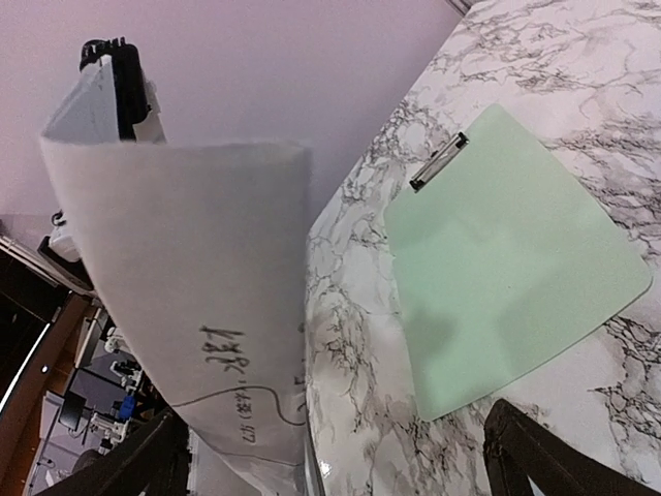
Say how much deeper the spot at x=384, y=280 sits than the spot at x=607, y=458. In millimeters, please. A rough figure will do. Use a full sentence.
Measured from the camera, the spot at x=384, y=280 sits behind the spot at x=607, y=458 by 288 mm.
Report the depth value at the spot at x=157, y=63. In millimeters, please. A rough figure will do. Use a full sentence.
Seen from the camera, the spot at x=157, y=63 lies at a depth of 552 mm.
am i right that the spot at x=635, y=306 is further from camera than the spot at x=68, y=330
No.
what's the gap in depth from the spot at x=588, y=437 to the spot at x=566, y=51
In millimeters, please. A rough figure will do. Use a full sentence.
From the camera, the spot at x=566, y=51 is more distant than the spot at x=588, y=437 by 151 mm.
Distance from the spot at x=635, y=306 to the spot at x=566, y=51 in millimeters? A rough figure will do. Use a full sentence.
The vector from the spot at x=566, y=51 to the spot at x=635, y=306 has a length of 310 mm.
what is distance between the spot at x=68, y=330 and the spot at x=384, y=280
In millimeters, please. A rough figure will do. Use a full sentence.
The spot at x=68, y=330 and the spot at x=384, y=280 sit about 5381 mm from each other.
